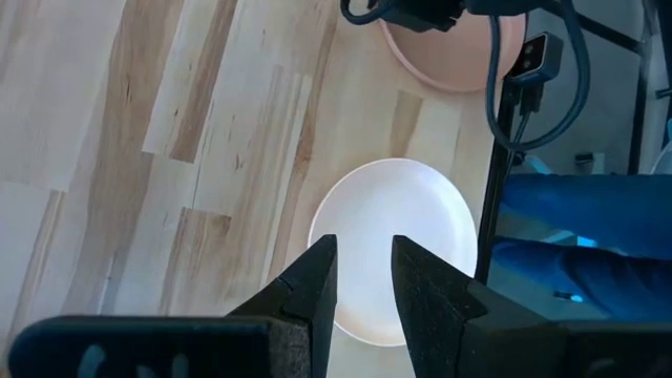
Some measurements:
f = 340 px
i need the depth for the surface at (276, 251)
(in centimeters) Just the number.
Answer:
32.6
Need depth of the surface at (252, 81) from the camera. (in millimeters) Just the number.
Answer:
326
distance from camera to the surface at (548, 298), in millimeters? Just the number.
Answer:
1458
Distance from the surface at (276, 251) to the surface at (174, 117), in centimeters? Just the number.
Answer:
15.4
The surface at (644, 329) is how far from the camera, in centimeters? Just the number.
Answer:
3.6
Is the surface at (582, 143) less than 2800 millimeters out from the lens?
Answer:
Yes
